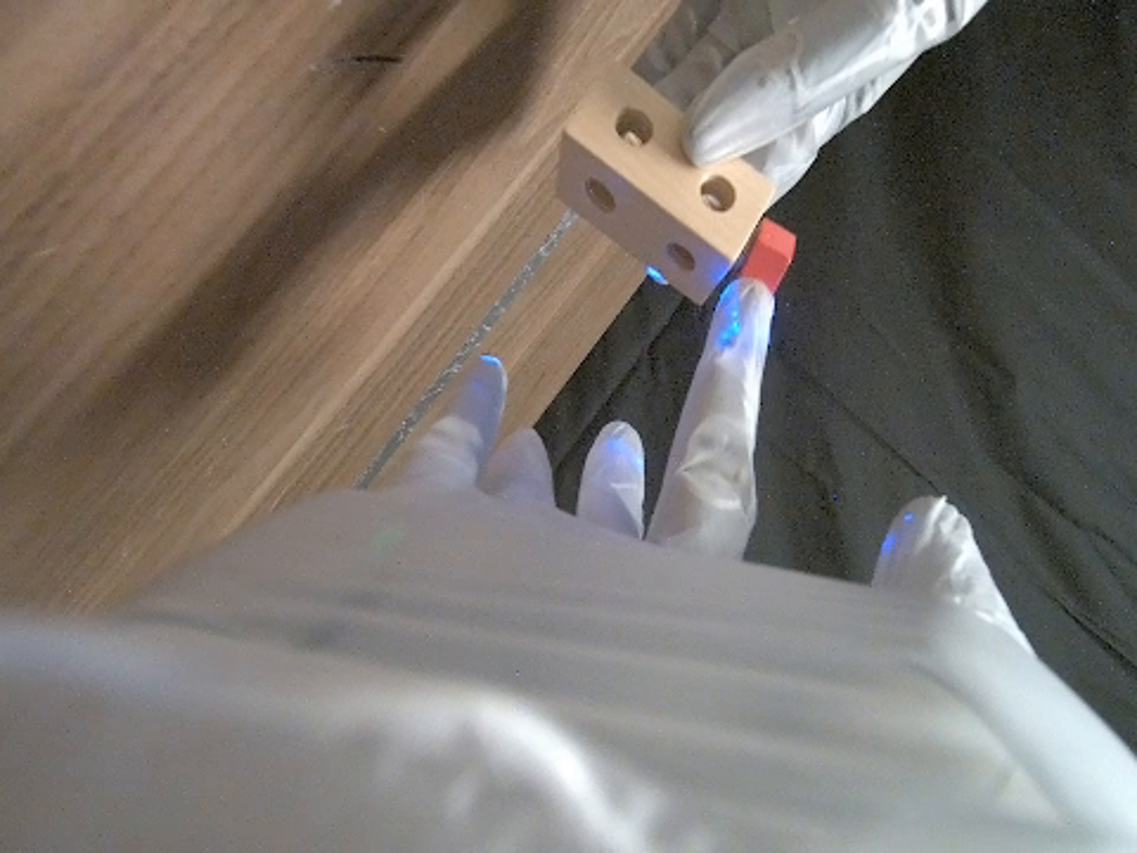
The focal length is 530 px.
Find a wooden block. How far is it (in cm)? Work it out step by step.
Location: (678, 212)
Opposite edges: (571, 117), (742, 249)
Apparent size = √((742 - 571)² + (249 - 117)²) = 216 px
Physical size ≈ 5.3 cm
Distance from the camera = focal length × physical size / apparent size = 530 × 5.3 / 216 = 13.0 cm
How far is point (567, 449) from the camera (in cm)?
62.8
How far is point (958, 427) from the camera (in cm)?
66.0
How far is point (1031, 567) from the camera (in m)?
0.643
